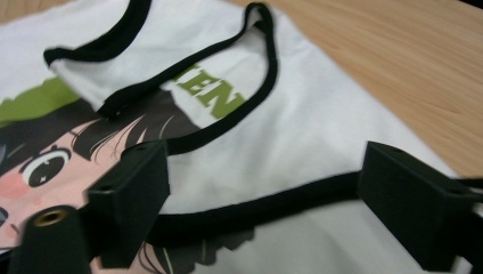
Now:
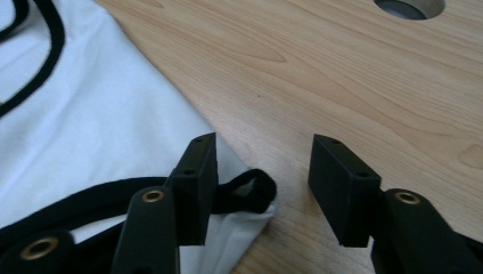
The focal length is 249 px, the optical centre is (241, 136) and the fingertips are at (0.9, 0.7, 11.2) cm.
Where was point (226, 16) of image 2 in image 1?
[396, 67]
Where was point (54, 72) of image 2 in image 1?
[277, 81]
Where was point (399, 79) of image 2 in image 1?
out of view
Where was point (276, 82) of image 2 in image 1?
[457, 128]
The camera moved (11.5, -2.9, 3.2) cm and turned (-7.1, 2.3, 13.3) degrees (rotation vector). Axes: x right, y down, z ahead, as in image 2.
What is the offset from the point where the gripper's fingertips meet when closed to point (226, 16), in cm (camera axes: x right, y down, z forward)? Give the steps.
In image 1: (396, 67)
Lens distortion: small
Corrected for the turn = (396, 67) rotated by (7.1, -2.3, -13.3) degrees = (366, 0)
Disparity in x = 366 - 226 = 140 px
Pixels from centre = 366 - 241 = 125 px
Depth = (focal length · move right - pixels from centre · move ahead) / disparity = (249 · 11.5 - 125 · 3.2) / 140 = (2863.5 - 400) / 140 = 2463.5 / 140 = 17.6 cm
Right of the camera = (x - centre x) · depth / focal length = (226 - 241) · 17.6 / 249 = -1.1 cm
Down from the camera = (y - centre y) · depth / focal length = (16 - 136) · 17.6 / 249 = -8.5 cm
Offset = (right, down, depth) - fingertips = (-1.1, -8.5, 17.6) - (0.9, 0.7, 11.2) = (-2.0, -9.2, 6.4) cm
Between the fingers? no
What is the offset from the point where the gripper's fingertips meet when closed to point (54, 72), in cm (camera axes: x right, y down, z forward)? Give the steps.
In image 1: (277, 81)
Lens distortion: small
Corrected for the turn = (277, 81) rotated by (7.1, -2.3, -13.3) degrees = (250, 42)
Disparity in x = 250 - 54 = 196 px
Pixels from centre = 250 - 241 = 9 px
Depth = (focal length · move right - pixels from centre · move ahead) / disparity = (249 · 11.5 - 9 · 3.2) / 196 = (2863.5 - 28.8) / 196 = 2834.7 / 196 = 14.5 cm
Right of the camera ≈ -11.1 cm
Down from the camera ≈ -3.8 cm
Offset = (right, down, depth) - fingertips = (-11.1, -3.8, 14.5) - (0.9, 0.7, 11.2) = (-12.0, -4.5, 3.3) cm
Between the fingers? no
